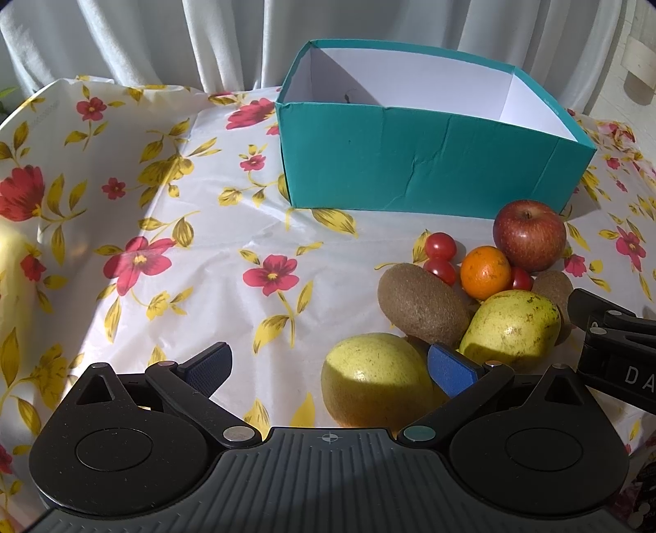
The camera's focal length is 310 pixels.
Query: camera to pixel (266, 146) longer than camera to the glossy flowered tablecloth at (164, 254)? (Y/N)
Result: Y.
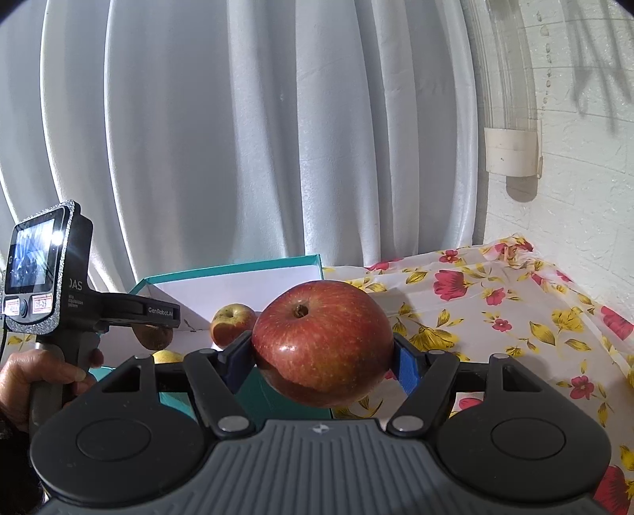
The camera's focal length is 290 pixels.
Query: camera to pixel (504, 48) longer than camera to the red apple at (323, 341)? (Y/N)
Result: Y.
